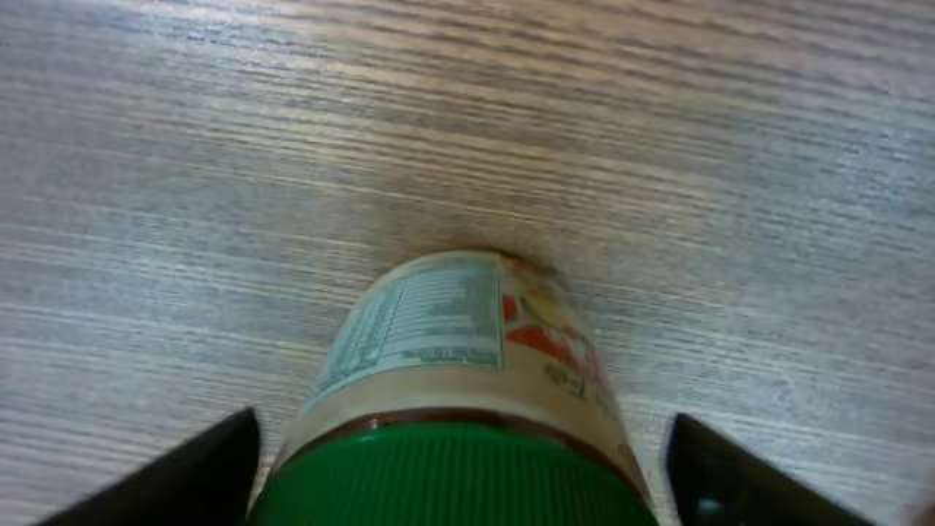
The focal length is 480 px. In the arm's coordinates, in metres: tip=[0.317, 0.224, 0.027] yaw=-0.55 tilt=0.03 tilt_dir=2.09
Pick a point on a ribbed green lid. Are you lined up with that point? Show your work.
Ribbed green lid: pixel (406, 474)
Spot straight below the gripper: (467, 333)
Error right in the picture ≈ -0.005 m
Error up in the picture ≈ 0.024 m (as if seen from straight overhead; perspective puts the point's pixel below the landing spot)
Picture right, in the arm's axes = (cos(yaw), sin(yaw)) = (cos(-0.55), sin(-0.55)) = (0.853, -0.523)
Picture up, in the arm's axes = (-sin(yaw), cos(yaw)) = (0.523, 0.853)
Move = error right * picture right + error up * picture up = -0.005 * (0.853, -0.523) + 0.024 * (0.523, 0.853) = (0.008, 0.023) m
New position = tip + move = (0.317, 0.224) + (0.008, 0.023) = (0.325, 0.247) m
Distance to move = sqrt(0.008^2 + 0.023^2) = 0.024 m
Lined up (within 0.02 m)? 0.024 >= 0.02, so no
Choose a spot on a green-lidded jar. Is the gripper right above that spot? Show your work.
Green-lidded jar: pixel (459, 430)
Spot straight below the gripper: (467, 333)
Error right in the picture ≈ 0.001 m
Error up in the picture ≈ 0.025 m (as if seen from straight overhead; perspective puts the point's pixel below the landing spot)
Picture right, in the arm's axes = (cos(yaw), sin(yaw)) = (cos(-0.55), sin(-0.55)) = (0.853, -0.523)
Picture up, in the arm's axes = (-sin(yaw), cos(yaw)) = (0.523, 0.853)
Move = error right * picture right + error up * picture up = 0.001 * (0.853, -0.523) + 0.025 * (0.523, 0.853) = (0.014, 0.021) m
New position = tip + move = (0.317, 0.224) + (0.014, 0.021) = (0.331, 0.245) m
Distance to move = sqrt(0.014^2 + 0.021^2) = 0.025 m
Lined up (within 0.02 m)? 0.025 >= 0.02, so no
